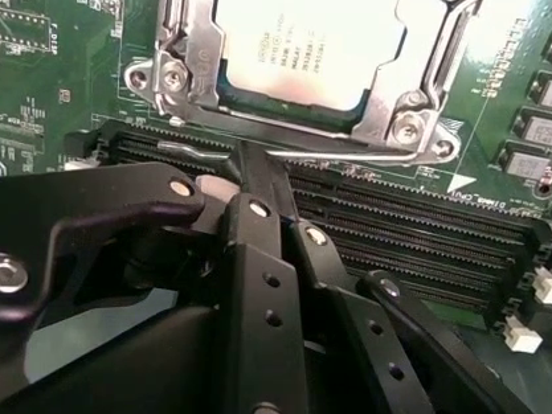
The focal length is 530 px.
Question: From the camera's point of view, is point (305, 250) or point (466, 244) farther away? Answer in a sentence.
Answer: Ranking point (466, 244) and point (305, 250) by depth, the farther comes out as point (466, 244).

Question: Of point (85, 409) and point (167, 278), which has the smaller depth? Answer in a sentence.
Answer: Comparing point (85, 409) with point (167, 278), the nearer to the camera is point (85, 409).

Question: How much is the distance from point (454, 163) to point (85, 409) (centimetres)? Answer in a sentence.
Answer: The distance of point (454, 163) from point (85, 409) is about 13.4 cm.

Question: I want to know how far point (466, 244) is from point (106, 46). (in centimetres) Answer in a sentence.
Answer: Point (466, 244) and point (106, 46) are 13.0 cm apart.

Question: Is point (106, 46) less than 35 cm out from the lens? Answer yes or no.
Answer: Yes

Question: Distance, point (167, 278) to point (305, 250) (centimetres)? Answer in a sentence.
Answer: distance from point (167, 278) to point (305, 250) is roughly 3.1 cm

